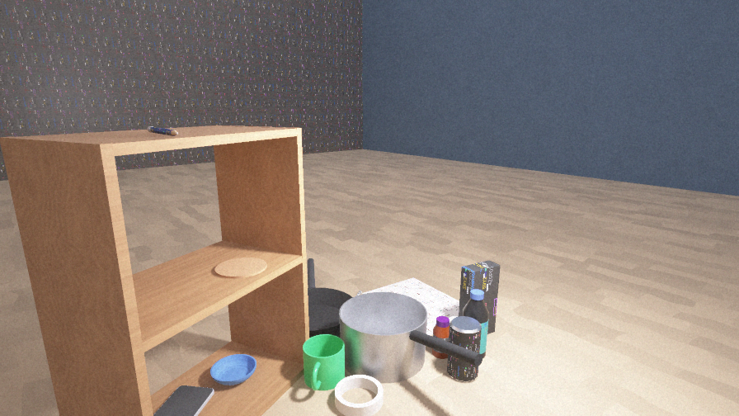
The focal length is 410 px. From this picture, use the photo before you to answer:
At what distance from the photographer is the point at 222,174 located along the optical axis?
0.89 m

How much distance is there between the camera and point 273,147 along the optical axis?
80.8 cm

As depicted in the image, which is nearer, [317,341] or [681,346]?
[317,341]

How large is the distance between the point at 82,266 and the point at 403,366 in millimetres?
610

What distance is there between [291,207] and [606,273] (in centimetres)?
117.6

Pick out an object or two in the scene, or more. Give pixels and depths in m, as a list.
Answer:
- coaster [241, 267]: 0.764 m
- mug [325, 366]: 0.827 m
- can [466, 338]: 0.838 m

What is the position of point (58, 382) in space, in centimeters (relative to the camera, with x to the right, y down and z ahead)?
(-48.1, 27.0, 63.3)

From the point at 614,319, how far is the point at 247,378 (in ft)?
3.16

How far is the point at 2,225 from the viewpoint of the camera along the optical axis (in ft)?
6.51

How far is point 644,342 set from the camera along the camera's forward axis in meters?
1.01

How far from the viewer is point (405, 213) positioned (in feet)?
7.27

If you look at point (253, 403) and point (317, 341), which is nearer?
point (253, 403)

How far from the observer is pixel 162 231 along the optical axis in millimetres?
1895

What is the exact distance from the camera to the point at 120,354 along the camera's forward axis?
1.747 ft

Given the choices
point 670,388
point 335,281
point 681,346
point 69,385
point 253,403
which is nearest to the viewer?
point 69,385

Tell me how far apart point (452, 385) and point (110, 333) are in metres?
0.64

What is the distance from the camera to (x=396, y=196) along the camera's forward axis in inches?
103.85

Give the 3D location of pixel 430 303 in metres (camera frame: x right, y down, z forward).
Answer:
(0.179, 0.282, 1.211)
